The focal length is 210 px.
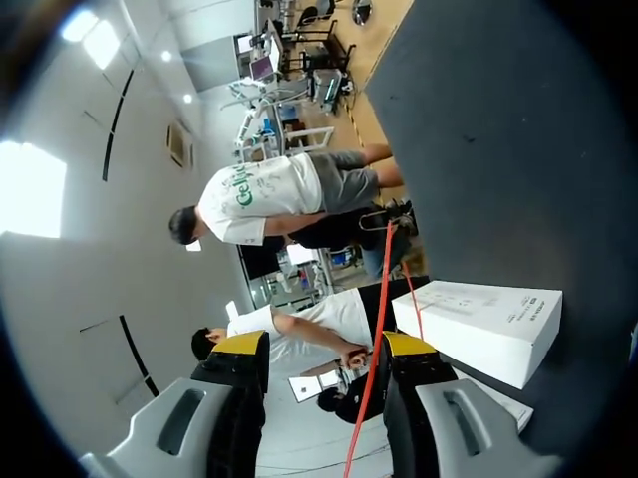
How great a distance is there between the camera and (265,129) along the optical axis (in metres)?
2.831

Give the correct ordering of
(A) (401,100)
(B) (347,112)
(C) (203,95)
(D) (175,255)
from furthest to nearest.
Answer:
(C) (203,95) → (D) (175,255) → (B) (347,112) → (A) (401,100)

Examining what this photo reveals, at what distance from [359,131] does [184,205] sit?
295.8 centimetres

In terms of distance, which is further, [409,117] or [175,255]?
[175,255]

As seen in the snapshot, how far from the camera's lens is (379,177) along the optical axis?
3.587 feet

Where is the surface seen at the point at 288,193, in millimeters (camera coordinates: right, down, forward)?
(-170, -235, 965)

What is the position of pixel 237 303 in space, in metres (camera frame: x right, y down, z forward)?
(-2.070, 1.426, 4.575)

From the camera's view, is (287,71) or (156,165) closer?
(287,71)

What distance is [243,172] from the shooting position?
95.6 centimetres

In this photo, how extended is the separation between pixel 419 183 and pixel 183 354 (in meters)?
2.863

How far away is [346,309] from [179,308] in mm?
2524

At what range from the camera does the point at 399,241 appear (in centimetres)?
141.3

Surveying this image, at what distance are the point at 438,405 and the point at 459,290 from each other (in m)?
0.299

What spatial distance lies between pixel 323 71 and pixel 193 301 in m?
3.474

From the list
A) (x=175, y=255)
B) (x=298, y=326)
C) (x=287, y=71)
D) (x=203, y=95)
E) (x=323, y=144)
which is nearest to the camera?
(x=298, y=326)

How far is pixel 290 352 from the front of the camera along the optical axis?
0.741 meters

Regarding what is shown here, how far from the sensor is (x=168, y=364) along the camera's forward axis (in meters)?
1.517

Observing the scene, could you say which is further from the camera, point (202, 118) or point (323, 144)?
point (202, 118)

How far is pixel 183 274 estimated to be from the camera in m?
2.566

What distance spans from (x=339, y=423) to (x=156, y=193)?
13.365 ft

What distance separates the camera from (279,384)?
345.5 centimetres

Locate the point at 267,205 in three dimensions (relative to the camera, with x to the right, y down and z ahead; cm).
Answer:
(-26.4, -17.6, 94.2)

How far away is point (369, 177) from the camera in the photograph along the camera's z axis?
108.1 cm
